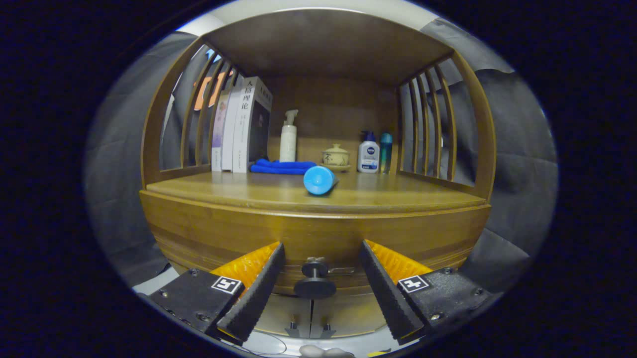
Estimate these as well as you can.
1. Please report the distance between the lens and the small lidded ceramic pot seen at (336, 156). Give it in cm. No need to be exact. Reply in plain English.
The small lidded ceramic pot seen at (336, 156) sits 40cm from the camera.
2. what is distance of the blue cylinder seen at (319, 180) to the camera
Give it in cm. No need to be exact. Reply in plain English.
The distance from the camera to the blue cylinder seen at (319, 180) is 17cm.
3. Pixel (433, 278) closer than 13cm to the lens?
yes
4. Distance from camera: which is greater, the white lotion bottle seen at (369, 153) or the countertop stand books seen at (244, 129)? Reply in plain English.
Comparing the white lotion bottle seen at (369, 153) with the countertop stand books seen at (244, 129), the object at greater depth is the white lotion bottle.
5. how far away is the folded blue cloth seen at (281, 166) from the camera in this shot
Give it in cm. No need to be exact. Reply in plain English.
Along the camera's viewing axis, the folded blue cloth seen at (281, 166) is 34cm out.
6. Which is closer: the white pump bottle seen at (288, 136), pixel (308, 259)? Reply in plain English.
Looking at the white pump bottle seen at (288, 136) and pixel (308, 259), what sits nearer the lens is pixel (308, 259).
